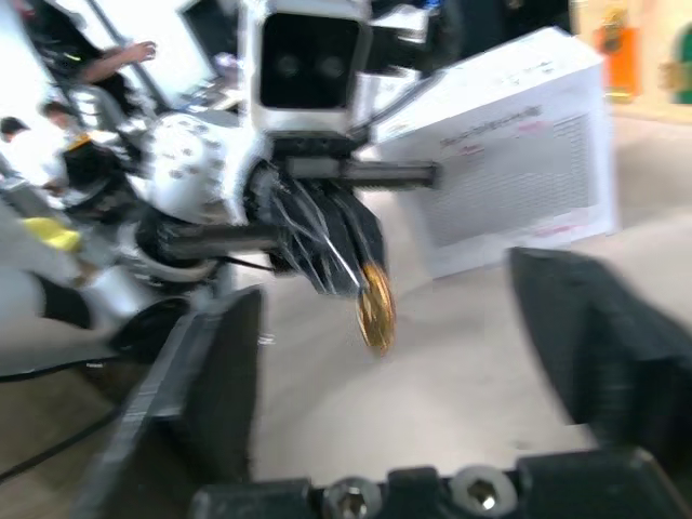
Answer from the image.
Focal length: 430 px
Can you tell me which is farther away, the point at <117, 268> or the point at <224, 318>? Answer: the point at <117, 268>
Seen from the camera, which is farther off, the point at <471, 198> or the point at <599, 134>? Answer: the point at <471, 198>
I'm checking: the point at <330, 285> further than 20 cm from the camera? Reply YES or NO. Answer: NO
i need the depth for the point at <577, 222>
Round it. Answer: 33 cm
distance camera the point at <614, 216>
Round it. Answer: 32 cm
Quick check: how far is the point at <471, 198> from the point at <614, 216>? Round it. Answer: 11 cm
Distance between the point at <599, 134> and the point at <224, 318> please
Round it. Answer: 30 cm
